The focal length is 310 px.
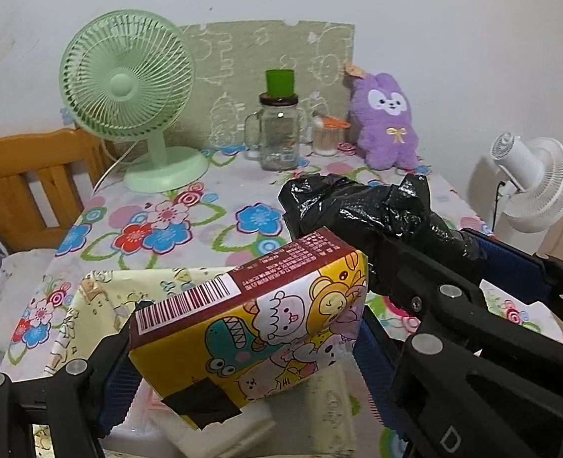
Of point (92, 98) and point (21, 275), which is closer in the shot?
point (92, 98)

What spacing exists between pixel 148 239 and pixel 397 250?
1.240ft

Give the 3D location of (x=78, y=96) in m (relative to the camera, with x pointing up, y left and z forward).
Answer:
(0.200, 0.298, 0.350)

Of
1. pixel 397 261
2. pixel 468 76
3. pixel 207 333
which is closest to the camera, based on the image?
pixel 207 333

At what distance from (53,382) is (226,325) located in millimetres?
52

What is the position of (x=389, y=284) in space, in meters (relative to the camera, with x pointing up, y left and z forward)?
(-0.022, -0.043, 0.115)

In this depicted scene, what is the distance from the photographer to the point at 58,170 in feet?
1.951

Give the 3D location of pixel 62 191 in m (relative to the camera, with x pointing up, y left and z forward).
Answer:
(0.096, 0.554, 0.628)

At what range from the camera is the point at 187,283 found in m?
0.229

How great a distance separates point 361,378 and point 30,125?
836mm

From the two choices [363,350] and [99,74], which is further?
[99,74]

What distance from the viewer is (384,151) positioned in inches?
22.14

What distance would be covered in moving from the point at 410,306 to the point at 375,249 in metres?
0.034

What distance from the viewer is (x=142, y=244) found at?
39.8cm

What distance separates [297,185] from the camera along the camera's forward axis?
0.141 meters

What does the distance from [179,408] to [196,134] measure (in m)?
0.643

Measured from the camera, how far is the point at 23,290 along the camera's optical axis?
396mm

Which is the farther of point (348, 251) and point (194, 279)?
point (194, 279)

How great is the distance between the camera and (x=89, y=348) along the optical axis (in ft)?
0.634

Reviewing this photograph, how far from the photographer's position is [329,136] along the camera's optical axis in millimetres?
603

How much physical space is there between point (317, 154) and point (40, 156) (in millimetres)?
664

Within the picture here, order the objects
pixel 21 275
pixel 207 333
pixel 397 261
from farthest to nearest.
pixel 21 275 → pixel 397 261 → pixel 207 333

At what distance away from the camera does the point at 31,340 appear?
25.1 centimetres
